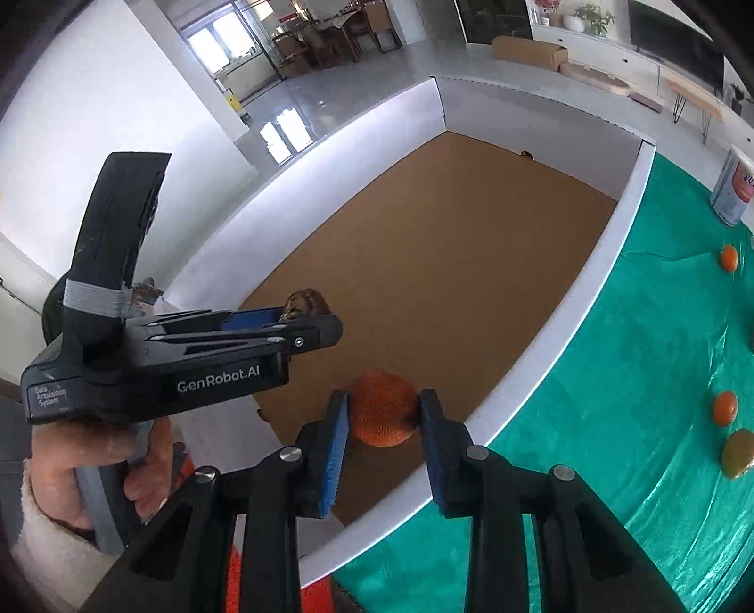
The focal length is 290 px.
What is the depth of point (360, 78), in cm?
215.6
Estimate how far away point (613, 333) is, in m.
0.192
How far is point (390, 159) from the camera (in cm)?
34.5
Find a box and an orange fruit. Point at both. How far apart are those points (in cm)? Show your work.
Box: pixel (608, 263), depth ≈ 12.3 cm
Orange fruit: pixel (384, 408), depth ≈ 11.5 cm
Gap across the image ≈ 14.2 cm
Depth gap = 12.3 − 11.5 = 0.8 cm
Total distance = √(gap across the image² + depth gap²) = √(14.2² + 0.8²) = 14.2 cm
